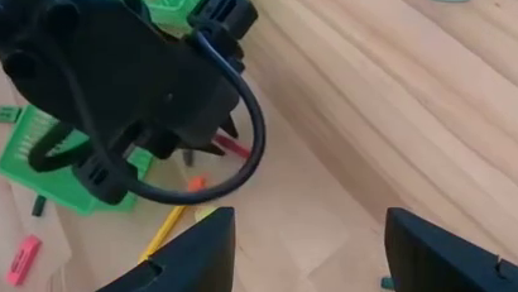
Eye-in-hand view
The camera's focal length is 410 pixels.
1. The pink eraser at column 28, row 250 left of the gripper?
yes
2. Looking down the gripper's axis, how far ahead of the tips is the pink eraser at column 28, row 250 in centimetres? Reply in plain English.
Something like 26.7 cm.
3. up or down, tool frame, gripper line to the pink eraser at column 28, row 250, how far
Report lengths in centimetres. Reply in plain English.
Looks like 18.9 cm down.
